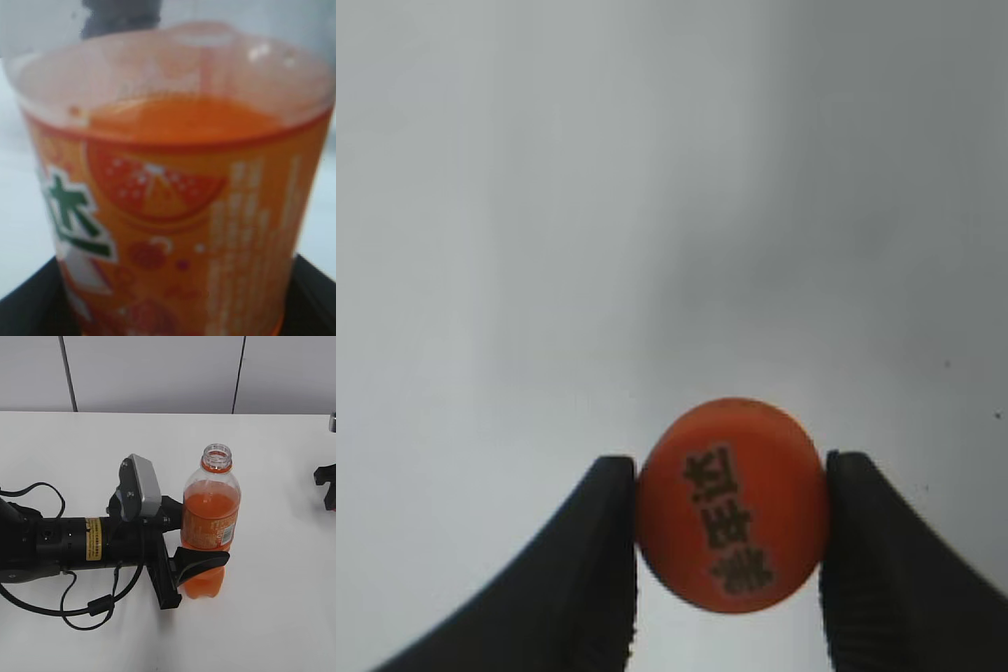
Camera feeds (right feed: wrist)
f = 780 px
A gripper closing on the small orange cap at 733,502 needs an opening of about 1.0 in.
Seen from the camera, the small orange cap at 733,502 lies at a depth of 4.1 in.
